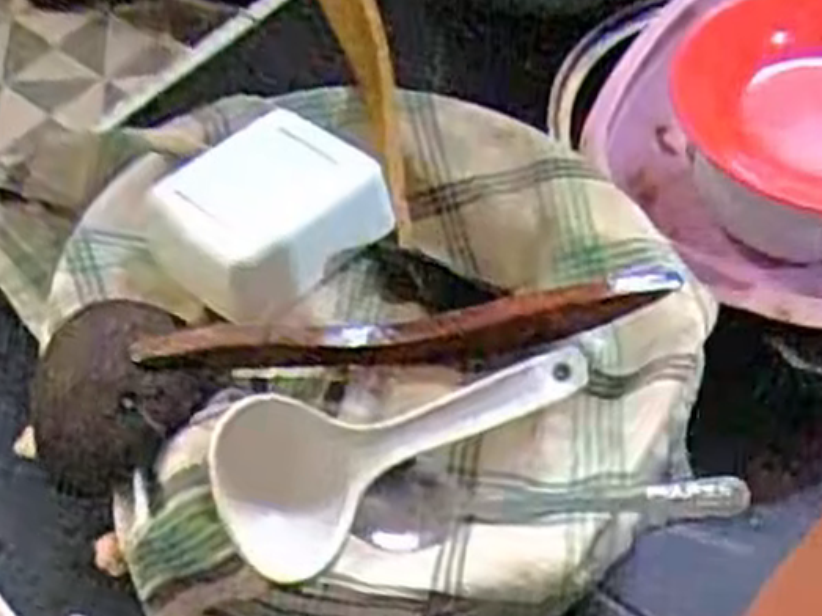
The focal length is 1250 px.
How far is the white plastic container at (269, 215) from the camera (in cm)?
61.3
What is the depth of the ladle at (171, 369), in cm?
55.8
